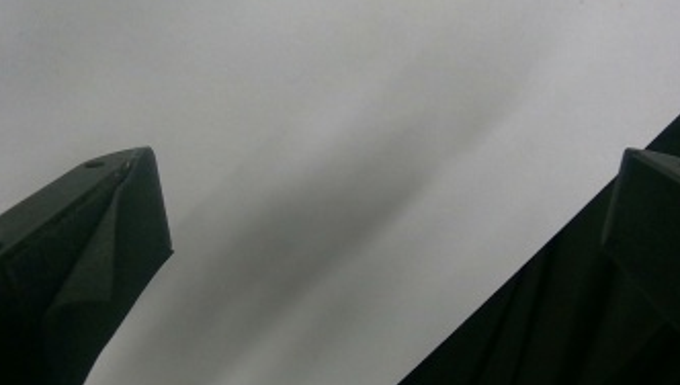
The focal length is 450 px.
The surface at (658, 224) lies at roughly 3.1 in from the camera.
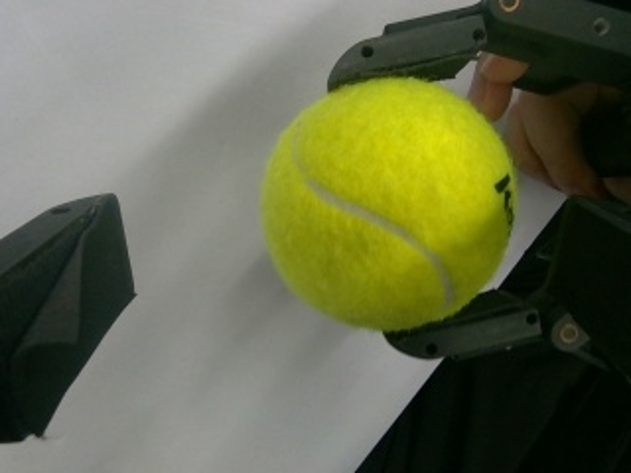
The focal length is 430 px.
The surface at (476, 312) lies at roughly 5.8 in from the camera.
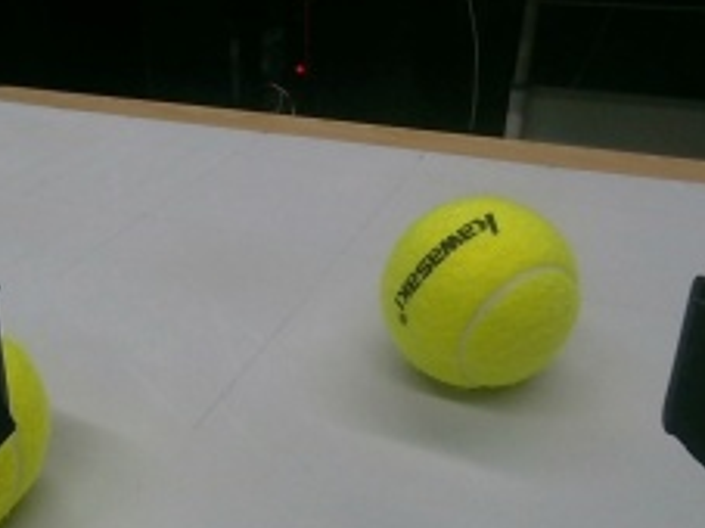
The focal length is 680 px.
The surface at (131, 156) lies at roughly 17.7 in from the camera.
